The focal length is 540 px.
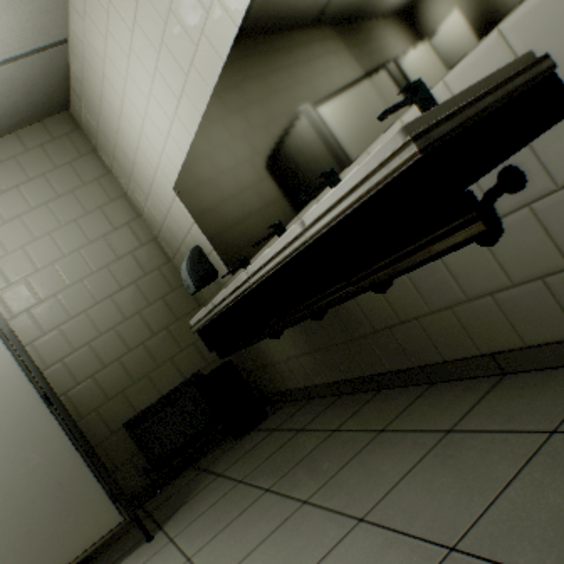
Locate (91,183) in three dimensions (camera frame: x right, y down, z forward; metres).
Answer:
(-1.74, -0.89, 4.89)

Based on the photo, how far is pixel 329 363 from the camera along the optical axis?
355 centimetres

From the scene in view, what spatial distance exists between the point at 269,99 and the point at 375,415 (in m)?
1.67

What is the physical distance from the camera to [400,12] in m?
1.77

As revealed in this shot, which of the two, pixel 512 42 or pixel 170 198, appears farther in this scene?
pixel 170 198

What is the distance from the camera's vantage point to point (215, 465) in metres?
4.01

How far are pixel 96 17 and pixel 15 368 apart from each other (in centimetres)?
231

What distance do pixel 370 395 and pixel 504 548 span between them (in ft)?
6.21

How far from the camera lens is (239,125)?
2875mm

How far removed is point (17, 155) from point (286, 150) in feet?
10.4

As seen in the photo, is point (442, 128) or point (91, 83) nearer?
point (442, 128)

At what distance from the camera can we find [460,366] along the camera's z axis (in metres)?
2.46

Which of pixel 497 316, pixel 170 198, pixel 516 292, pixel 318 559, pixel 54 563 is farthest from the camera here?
pixel 170 198

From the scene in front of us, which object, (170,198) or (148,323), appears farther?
(148,323)

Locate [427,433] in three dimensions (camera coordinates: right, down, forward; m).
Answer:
(0.59, 0.62, 2.20)

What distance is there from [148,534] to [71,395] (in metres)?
1.58

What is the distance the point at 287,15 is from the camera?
217 cm

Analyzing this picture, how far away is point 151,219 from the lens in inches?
190

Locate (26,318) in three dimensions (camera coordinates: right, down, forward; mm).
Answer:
(-2123, 303, 4412)

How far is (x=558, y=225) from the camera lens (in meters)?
1.73

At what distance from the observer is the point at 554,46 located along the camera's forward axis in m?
1.46

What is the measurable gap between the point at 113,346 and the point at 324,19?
3406mm

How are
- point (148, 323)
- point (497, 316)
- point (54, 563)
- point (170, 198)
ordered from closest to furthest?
point (497, 316), point (54, 563), point (170, 198), point (148, 323)
